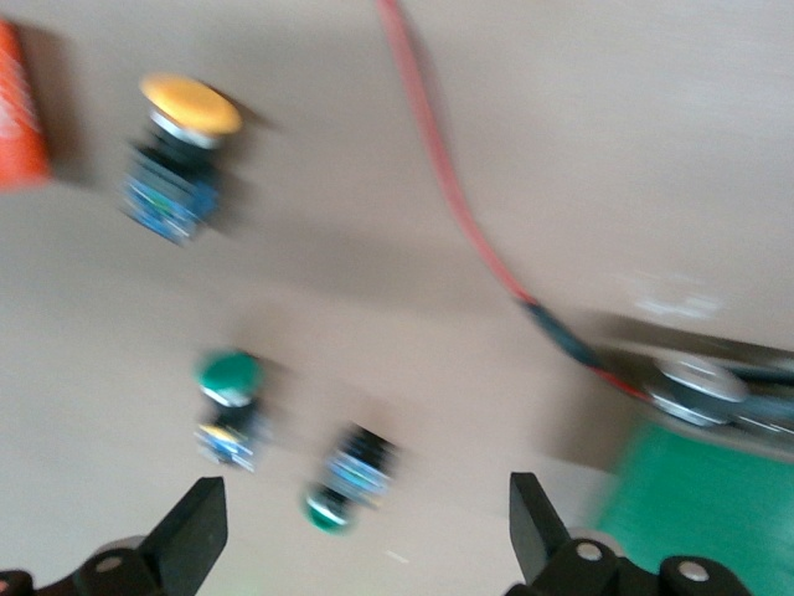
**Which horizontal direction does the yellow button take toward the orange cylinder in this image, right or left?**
left

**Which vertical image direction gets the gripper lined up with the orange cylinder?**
up

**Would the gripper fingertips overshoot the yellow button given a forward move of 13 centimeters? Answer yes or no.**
yes

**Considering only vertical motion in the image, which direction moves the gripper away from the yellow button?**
down

